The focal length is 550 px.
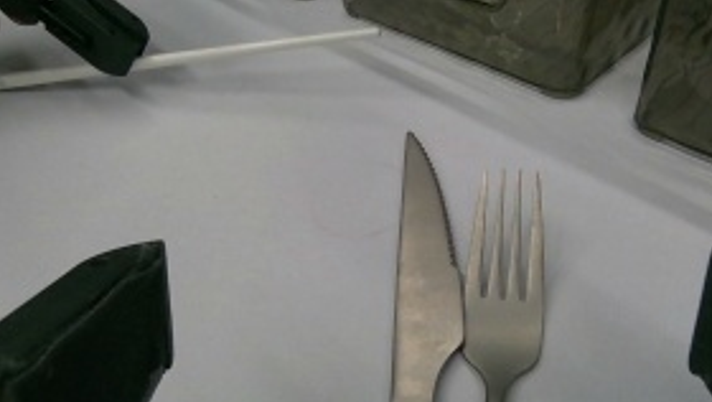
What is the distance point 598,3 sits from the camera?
8.01 inches

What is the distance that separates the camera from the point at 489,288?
6.60 inches

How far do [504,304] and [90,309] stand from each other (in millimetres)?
124

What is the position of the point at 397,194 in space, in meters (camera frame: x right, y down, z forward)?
(0.016, -0.002, 0.205)

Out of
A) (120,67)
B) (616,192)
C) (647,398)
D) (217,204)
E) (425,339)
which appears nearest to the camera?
(647,398)

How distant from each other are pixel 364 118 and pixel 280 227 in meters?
0.067

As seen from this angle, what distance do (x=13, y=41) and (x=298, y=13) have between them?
186 mm

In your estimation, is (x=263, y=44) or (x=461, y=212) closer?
(x=461, y=212)

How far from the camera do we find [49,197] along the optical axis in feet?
0.787

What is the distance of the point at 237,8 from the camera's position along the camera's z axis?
0.339 metres

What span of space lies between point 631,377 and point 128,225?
183mm

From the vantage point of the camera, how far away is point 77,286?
0.238 ft

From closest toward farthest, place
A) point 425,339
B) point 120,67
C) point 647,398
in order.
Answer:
1. point 647,398
2. point 425,339
3. point 120,67

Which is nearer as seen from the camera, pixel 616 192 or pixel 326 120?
pixel 616 192

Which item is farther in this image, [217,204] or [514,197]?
[217,204]

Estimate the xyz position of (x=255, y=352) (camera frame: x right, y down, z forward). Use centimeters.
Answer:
(-3.0, 4.6, 16.8)

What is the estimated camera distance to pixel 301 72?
27.6cm

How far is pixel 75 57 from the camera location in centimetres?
32.7

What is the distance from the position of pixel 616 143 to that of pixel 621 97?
29 millimetres

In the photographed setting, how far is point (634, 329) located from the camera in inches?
5.95

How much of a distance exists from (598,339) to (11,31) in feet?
1.286

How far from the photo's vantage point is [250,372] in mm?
163

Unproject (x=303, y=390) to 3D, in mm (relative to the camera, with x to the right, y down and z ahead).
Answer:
(-15, 54, 156)
